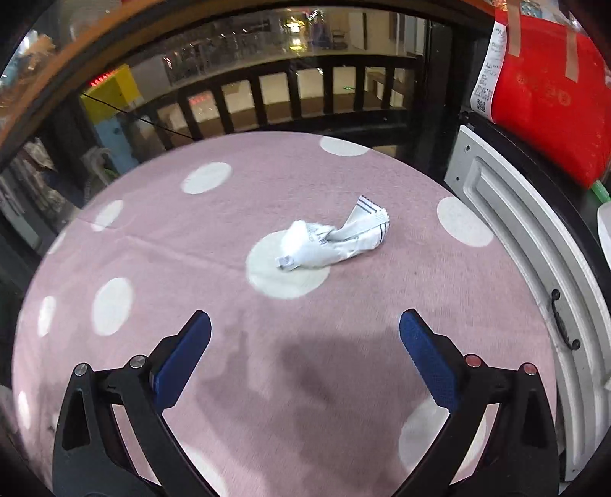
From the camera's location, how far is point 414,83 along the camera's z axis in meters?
0.763

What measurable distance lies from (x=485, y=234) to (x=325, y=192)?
0.594ft

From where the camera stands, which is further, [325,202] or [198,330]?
[325,202]

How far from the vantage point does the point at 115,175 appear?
2.448 ft

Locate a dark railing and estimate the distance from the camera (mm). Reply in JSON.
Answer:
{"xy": [267, 96], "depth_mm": 774}

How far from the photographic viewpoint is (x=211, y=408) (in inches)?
5.06

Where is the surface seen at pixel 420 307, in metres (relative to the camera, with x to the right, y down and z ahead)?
(0.087, 0.046, 0.162)

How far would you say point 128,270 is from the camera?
208 millimetres

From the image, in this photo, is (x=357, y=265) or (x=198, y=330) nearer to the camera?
(x=198, y=330)

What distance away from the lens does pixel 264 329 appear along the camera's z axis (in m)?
0.164

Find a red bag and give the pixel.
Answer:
(550, 88)

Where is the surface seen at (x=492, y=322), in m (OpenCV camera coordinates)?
(0.153, 0.061, 0.142)

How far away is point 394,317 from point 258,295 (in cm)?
10.6

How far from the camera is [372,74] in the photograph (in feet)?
2.612

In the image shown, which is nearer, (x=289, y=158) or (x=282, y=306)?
(x=282, y=306)

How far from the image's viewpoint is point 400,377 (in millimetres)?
134

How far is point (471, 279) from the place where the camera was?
16.9 centimetres

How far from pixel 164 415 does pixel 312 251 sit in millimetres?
181

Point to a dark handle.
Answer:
(556, 313)

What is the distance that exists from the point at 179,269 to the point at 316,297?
13.4 centimetres

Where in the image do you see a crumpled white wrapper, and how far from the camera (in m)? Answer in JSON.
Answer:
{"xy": [332, 239], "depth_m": 0.182}

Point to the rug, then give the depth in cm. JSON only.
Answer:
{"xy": [267, 344], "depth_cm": 15.7}
